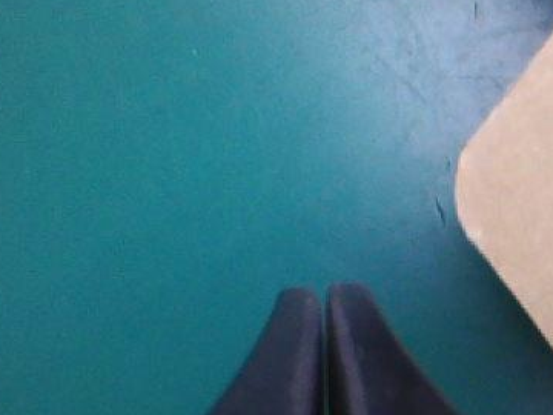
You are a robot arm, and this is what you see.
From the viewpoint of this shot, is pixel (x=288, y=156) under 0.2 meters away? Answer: no
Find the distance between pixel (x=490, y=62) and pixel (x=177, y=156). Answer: The actual distance between pixel (x=490, y=62) and pixel (x=177, y=156) is close to 0.113 meters.
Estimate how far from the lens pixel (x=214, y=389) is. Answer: Seen from the camera, pixel (x=214, y=389) lies at a depth of 0.264 meters.
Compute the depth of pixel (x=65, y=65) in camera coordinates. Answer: The camera is separated from pixel (x=65, y=65) by 0.282 meters.
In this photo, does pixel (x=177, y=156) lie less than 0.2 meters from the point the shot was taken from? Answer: no
